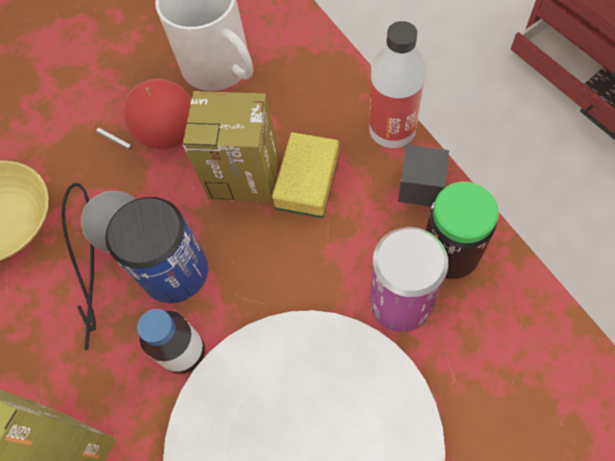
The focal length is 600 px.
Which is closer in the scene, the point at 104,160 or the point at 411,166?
the point at 411,166

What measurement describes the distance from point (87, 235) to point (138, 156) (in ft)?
0.450

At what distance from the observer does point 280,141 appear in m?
0.728

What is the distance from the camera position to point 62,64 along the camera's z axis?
0.801 metres

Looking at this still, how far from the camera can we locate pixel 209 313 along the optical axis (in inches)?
25.27

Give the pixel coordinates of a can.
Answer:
(406, 278)

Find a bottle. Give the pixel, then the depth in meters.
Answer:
(170, 341), 0.547 meters

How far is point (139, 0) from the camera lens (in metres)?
0.842

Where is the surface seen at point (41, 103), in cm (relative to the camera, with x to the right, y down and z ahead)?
(-33.5, -16.1, 77.6)

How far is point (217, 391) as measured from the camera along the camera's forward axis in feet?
1.952

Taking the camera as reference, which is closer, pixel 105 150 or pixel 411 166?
pixel 411 166

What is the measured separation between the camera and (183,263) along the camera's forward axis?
0.584 metres

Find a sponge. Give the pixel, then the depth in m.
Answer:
[307,175], 0.669 m

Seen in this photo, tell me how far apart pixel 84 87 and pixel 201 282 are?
0.325 meters

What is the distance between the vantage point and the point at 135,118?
2.219 feet

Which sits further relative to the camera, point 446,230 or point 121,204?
point 121,204

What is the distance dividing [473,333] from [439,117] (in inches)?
41.28

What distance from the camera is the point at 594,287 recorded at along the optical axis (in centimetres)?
133.8

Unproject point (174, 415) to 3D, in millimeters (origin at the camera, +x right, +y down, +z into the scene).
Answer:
(-127, 177, 581)

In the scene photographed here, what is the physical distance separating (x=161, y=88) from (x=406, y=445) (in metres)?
0.459

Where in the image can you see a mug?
[208,43]
